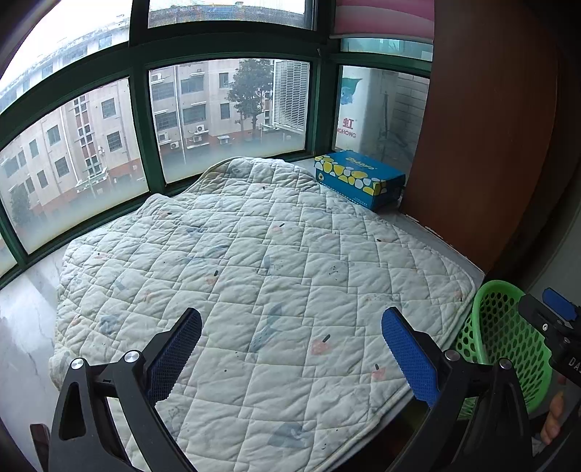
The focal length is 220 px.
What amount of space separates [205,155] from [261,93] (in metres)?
0.28

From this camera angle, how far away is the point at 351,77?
0.79 m

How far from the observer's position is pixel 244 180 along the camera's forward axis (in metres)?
0.64

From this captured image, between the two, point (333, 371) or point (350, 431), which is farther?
point (333, 371)

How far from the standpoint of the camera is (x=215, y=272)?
14.99 inches

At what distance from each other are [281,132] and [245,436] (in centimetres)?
87.0

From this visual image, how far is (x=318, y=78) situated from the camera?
0.64 m

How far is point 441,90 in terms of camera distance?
307mm

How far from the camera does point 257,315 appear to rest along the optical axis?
0.32 meters

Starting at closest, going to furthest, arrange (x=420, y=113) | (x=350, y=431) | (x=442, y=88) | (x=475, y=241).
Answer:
(x=350, y=431) < (x=442, y=88) < (x=475, y=241) < (x=420, y=113)

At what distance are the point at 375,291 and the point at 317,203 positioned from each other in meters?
0.28

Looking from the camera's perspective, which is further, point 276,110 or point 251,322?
point 276,110

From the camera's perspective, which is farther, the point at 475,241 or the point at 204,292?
the point at 475,241

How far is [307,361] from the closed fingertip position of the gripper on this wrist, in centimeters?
18.1

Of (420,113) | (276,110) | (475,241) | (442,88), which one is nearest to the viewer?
(442,88)

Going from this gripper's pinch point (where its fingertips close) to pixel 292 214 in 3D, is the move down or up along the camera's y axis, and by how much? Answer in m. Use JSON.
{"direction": "up", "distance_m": 0.111}

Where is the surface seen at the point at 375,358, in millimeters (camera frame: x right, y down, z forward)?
(118, 154, 264)

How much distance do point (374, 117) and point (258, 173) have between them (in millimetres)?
679

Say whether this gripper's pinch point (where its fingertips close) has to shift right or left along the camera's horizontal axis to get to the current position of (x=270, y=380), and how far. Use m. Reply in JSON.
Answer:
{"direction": "left", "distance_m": 0.024}

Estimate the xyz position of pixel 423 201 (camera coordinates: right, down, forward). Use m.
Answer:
(0.333, -0.113, 0.477)

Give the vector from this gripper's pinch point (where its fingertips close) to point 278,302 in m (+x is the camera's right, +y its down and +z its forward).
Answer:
(-0.018, 0.052, 0.209)

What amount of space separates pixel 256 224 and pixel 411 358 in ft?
1.45

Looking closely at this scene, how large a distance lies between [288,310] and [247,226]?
22.6 cm

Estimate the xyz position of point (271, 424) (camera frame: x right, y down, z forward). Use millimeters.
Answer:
(-22, 208, 200)

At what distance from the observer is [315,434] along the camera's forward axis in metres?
0.19

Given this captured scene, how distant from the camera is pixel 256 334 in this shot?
0.30m

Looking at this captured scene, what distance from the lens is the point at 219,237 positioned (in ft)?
1.49
